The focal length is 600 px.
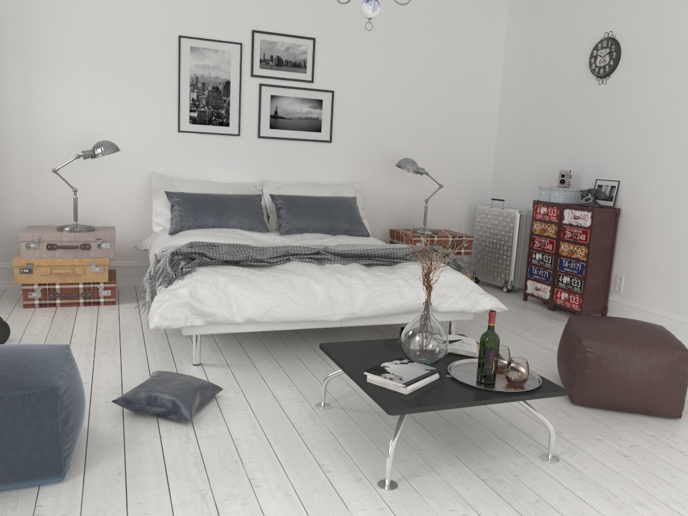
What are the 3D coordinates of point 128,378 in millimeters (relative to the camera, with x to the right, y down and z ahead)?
(-1139, 638, 3150)

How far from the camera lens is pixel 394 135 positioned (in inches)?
235

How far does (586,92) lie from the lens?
203 inches

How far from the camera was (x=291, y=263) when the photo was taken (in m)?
3.78

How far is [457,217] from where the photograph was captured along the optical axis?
6.40 meters

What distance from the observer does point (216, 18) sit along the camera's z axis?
518 centimetres

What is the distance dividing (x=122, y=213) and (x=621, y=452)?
4240 millimetres

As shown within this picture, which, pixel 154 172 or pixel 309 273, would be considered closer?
pixel 309 273

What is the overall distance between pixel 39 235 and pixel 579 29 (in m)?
4.75

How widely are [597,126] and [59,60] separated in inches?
177

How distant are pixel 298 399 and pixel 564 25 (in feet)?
14.2

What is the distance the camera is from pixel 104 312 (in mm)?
4403

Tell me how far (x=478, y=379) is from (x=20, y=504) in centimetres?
175

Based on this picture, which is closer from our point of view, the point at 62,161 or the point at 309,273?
the point at 309,273

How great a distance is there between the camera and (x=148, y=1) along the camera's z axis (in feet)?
16.3

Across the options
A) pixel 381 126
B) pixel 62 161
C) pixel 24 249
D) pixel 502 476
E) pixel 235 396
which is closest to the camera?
pixel 502 476

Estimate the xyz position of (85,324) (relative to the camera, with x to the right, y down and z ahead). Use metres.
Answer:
(-1.77, 0.45, 4.08)

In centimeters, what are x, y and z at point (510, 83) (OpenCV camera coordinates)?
(172, -180, 616)

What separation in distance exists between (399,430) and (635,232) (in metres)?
3.31

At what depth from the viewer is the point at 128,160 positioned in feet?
16.8

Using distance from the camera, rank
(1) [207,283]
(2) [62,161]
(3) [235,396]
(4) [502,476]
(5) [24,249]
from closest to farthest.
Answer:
(4) [502,476], (3) [235,396], (1) [207,283], (5) [24,249], (2) [62,161]

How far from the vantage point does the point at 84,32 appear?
4.84 metres

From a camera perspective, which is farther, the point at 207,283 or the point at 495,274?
the point at 495,274
